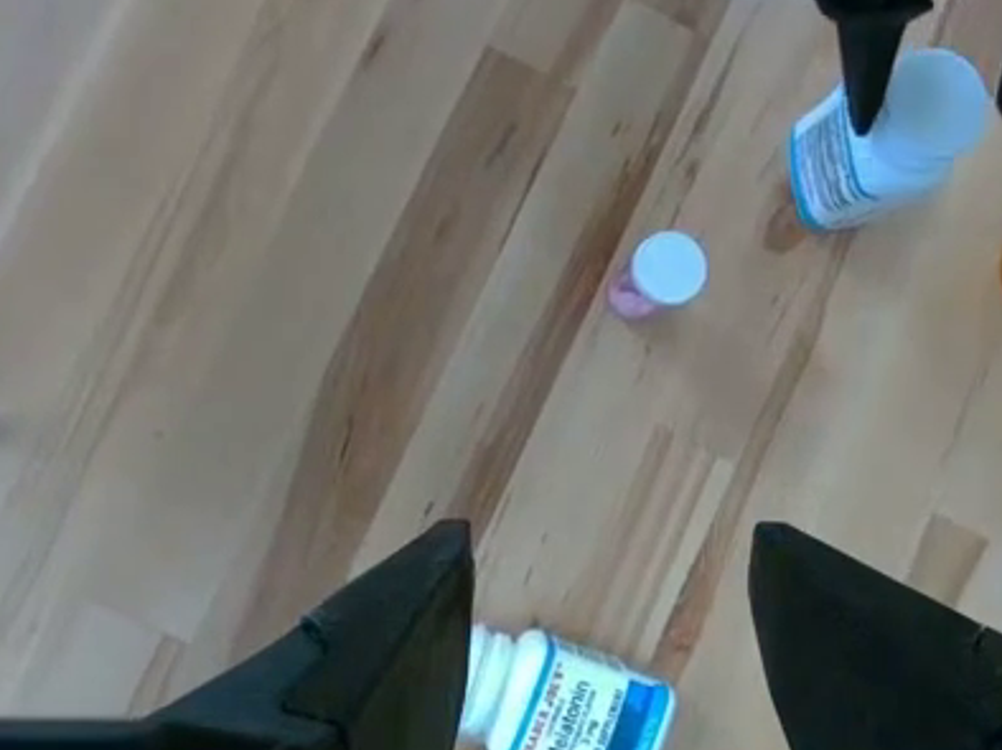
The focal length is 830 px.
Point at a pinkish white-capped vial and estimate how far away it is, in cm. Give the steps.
Pixel: (657, 286)
Edges: (634, 257), (681, 303)
Size in pixels = √((681 − 634)² + (303 − 257)²) = 66 px
Physical size ≈ 2.4 cm
Depth = focal length × physical size ÷ size in pixels = 830 × 2.4 ÷ 66 = 30.2 cm
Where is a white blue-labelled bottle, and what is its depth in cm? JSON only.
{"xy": [565, 715], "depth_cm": 31.0}
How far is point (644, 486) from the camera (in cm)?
35.5
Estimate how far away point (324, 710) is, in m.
0.060
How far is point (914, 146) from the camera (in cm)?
27.9
